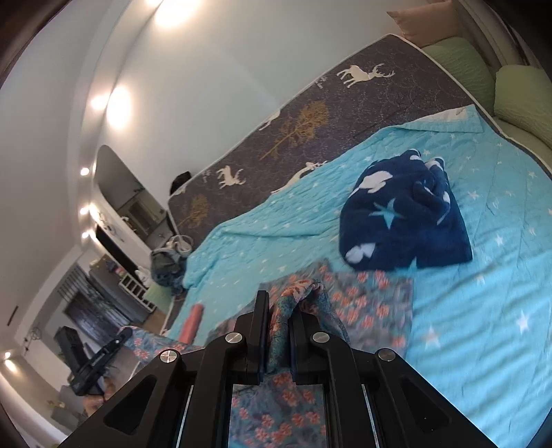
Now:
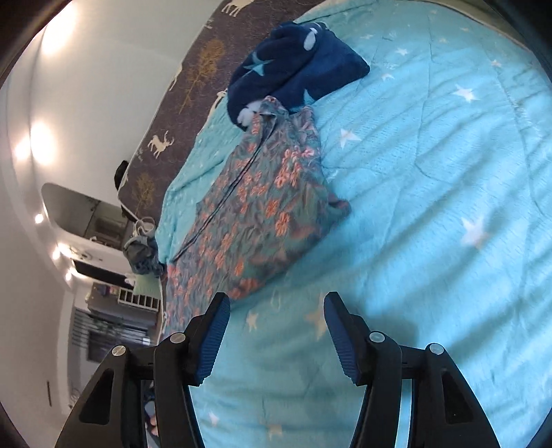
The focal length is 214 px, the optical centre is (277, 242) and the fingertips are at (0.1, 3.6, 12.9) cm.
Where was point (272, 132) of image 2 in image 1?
[374, 288]
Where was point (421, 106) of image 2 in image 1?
[490, 329]
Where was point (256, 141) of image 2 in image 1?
[359, 288]
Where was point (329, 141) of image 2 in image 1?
[418, 331]
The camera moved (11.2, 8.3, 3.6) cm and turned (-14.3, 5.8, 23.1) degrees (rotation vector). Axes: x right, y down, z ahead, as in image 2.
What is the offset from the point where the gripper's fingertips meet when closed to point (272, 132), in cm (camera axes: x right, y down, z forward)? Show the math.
Match in image 1: (374, 288)
Lens distortion: too large to triangulate
Depth by eye ≈ 24.5 cm
Right of the camera ≈ -0.7 cm
Down from the camera ≈ -14.0 cm
Offset = (right, down, depth) − fingertips = (-0.7, -14.0, 24.5) − (0.1, 3.6, 12.9) = (-0.8, -17.6, 11.6) cm
Is that point where the fingertips would close? no
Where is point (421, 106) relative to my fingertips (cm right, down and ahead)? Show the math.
Match in image 1: (490, 329)
Lens distortion: too large to triangulate
Depth by eye ≈ 12.4 cm
Right of the camera ≈ 12.4 cm
Down from the camera ≈ -11.8 cm
Offset = (right, down, depth) − fingertips = (12.4, -11.8, 12.4) − (0.1, 3.6, 12.9) = (12.3, -15.4, -0.5) cm
Is that point where the fingertips would close? no
